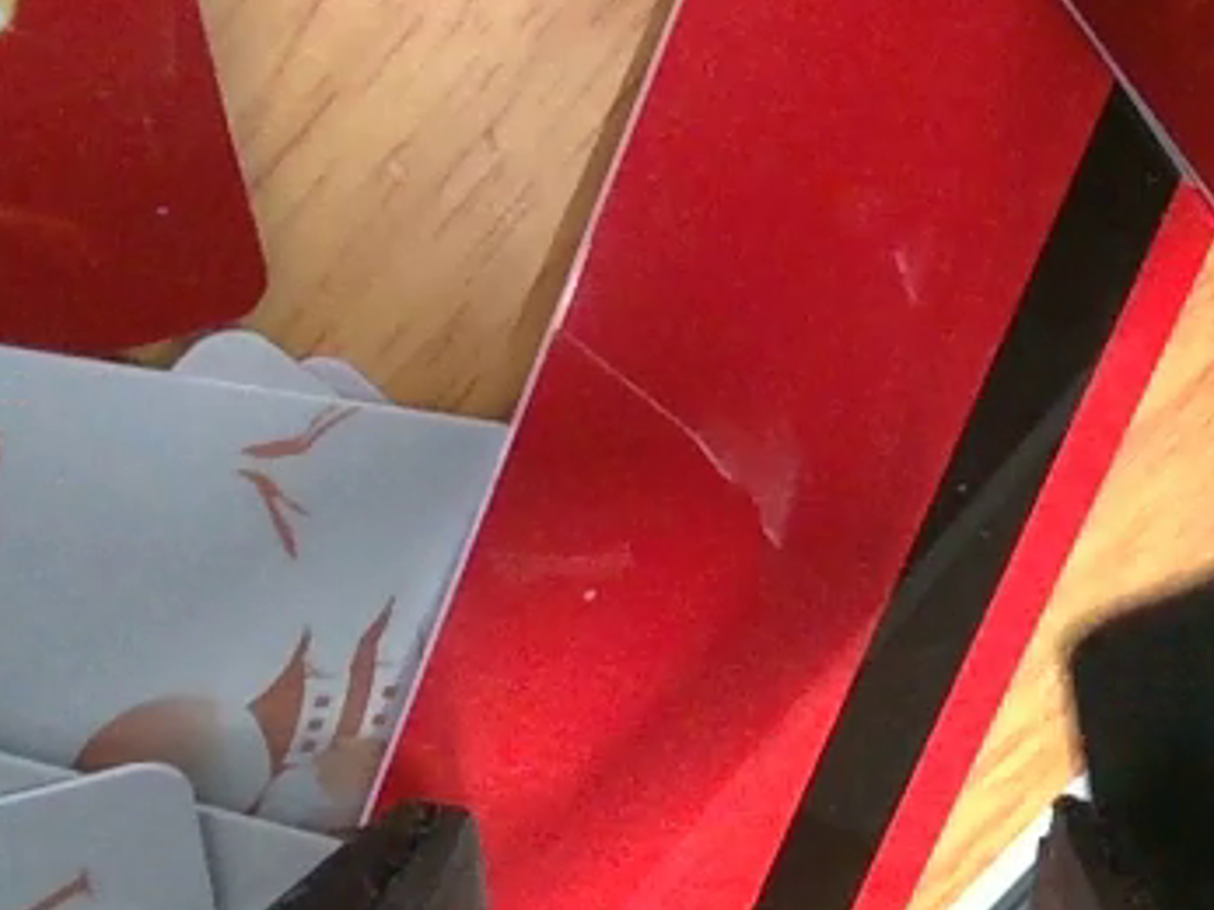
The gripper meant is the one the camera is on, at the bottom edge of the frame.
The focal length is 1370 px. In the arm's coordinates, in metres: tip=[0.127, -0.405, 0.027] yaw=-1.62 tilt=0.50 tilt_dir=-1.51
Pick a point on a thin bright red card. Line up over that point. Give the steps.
Thin bright red card: pixel (778, 523)
Going straight down, the gripper lands at: (669, 755)
Offset right in the image ≈ 0.010 m
Offset up in the image ≈ 0.019 m
Image right, in the arm's axes = (cos(yaw), sin(yaw)) = (cos(-1.62), sin(-1.62)) = (-0.049, -0.999)
Image up, in the arm's axes = (-sin(yaw), cos(yaw)) = (0.999, -0.049)
Move = offset right × image right + offset up × image up = 0.010 × (-0.049, -0.999) + 0.019 × (0.999, -0.049) = (0.018, -0.011) m
Goal = tip + move = (0.127, -0.405) + (0.018, -0.011) = (0.145, -0.416) m
Length of the move = √(0.018² + (-0.011)²) = 0.021 m
Lined up already (within 0.02 m)? 0.021 ≥ 0.02, so no
